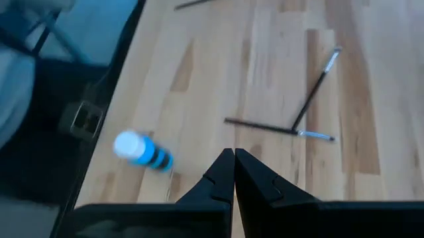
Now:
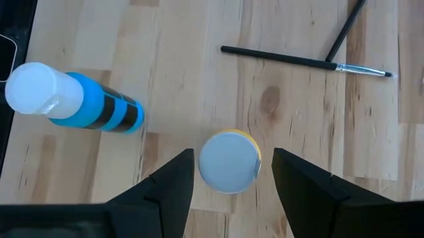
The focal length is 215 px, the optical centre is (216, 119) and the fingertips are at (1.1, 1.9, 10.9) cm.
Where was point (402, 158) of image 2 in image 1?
[346, 197]
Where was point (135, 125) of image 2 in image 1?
[167, 167]
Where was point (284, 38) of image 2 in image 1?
[265, 113]
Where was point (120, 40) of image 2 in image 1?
[162, 112]
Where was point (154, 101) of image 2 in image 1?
[180, 152]
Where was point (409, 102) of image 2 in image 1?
[348, 158]
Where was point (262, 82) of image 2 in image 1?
[250, 141]
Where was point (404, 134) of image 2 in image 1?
[346, 180]
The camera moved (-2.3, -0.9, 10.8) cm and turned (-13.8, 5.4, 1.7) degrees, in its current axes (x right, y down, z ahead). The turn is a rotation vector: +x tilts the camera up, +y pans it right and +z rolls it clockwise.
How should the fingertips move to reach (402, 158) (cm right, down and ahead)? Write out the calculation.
Same point in image 1: (346, 197)
Lens distortion: small
Corrected for the turn = (346, 197) rotated by (13.8, -5.4, -1.7) degrees = (315, 137)
Shift in x = 315 − 402 = -87 px
Pixels from centre = 315 − 216 = 99 px
Depth = (focal length × move right − pixels from centre × move ahead) ÷ shift = (215 × (-2.3) − 99 × 10.8) ÷ (-87) = (-494.5 − 1069.2) ÷ (-87) = -1563.7 ÷ (-87) = 18.0 cm
Right of the camera ≈ 15.8 cm
Down from the camera ≈ 3.3 cm
From the fingertips = (right, down, depth) − fingertips = (15.8, 3.3, 18.0) − (1.1, 1.9, 10.9) = (14.7, 1.4, 7.1) cm
Between the fingers? no
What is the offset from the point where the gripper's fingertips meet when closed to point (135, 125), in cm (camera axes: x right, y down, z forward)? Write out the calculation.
Same point in image 1: (167, 167)
Lens distortion: small, but the shift is too small to rely on once the turn is undone
Estimated depth ≈ 19.1 cm
Right of the camera = (x − centre x) × depth ÷ focal length = (135 − 216) × 19.1 ÷ 215 = -7.2 cm
Down from the camera = (y − centre y) × depth ÷ focal length = (125 − 119) × 19.1 ÷ 215 = 0.5 cm
From the fingertips = (right, down, depth) − fingertips = (-7.2, 0.5, 19.1) − (1.1, 1.9, 10.9) = (-8.3, -1.4, 8.2) cm
Between the fingers? no
